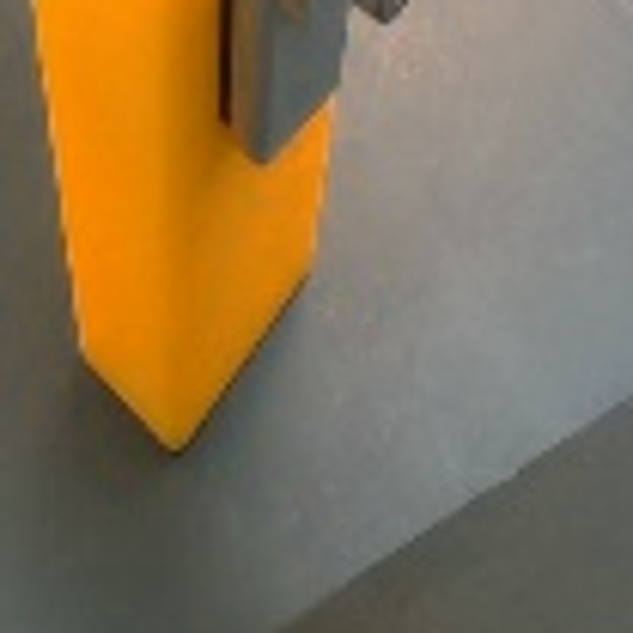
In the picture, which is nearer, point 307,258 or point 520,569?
point 520,569

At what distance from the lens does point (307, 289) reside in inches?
8.48

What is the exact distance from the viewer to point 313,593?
191 mm

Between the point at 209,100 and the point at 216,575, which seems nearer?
the point at 209,100

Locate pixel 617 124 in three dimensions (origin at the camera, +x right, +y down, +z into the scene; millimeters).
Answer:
(73, -36, 244)

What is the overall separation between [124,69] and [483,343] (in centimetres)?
10.8

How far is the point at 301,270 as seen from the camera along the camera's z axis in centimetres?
21.1

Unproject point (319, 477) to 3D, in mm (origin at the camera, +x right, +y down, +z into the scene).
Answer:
(0, 25, 200)

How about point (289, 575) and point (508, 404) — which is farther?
point (508, 404)

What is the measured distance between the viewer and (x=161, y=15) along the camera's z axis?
0.125 m

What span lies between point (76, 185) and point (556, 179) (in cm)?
12.2

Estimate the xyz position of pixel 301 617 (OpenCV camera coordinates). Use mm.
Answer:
(-3, 42, 180)

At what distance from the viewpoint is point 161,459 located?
0.196 metres

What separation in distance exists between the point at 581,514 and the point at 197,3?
100 mm

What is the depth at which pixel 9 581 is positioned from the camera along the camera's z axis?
18.2 centimetres

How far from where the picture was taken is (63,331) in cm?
20.3

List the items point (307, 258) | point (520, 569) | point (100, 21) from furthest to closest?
point (307, 258) → point (520, 569) → point (100, 21)

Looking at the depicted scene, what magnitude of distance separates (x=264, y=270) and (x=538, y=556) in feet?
0.214

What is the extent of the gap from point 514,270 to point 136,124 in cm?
11.1

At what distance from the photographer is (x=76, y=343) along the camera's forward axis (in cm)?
20.2

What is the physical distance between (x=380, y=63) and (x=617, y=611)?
0.121 m

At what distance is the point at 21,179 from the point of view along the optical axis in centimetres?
21.5

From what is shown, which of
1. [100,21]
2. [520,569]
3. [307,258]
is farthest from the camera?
[307,258]
